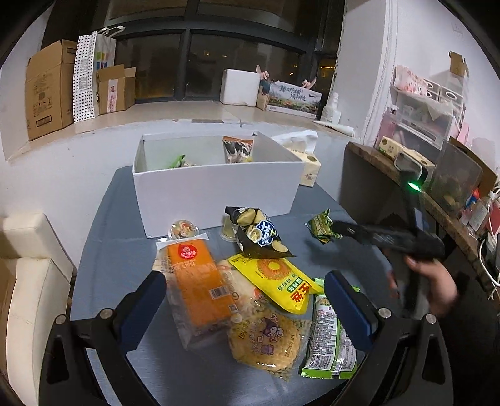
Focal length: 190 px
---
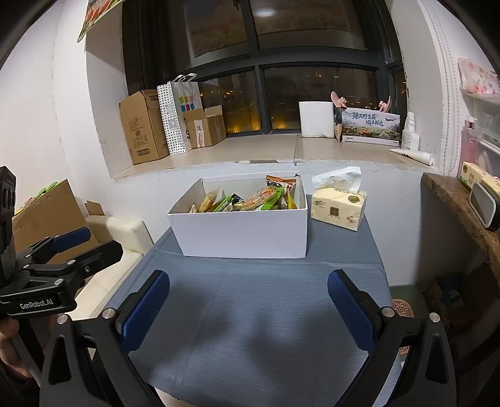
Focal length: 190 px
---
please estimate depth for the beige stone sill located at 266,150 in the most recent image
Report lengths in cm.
It's 69.4 centimetres away.
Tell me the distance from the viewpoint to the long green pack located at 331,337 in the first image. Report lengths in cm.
Maybe 18.7 centimetres.
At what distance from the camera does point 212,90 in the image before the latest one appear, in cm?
88.7 centimetres.
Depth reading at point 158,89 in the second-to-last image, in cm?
It's roughly 78.1 centimetres from the lens.
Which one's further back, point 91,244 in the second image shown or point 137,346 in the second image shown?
That's point 91,244 in the second image shown.
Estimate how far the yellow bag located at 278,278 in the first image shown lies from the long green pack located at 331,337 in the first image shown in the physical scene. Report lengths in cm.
It comes to 10.9 centimetres.
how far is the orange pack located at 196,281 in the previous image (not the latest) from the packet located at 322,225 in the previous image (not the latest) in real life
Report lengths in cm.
Roughly 24.3 centimetres.
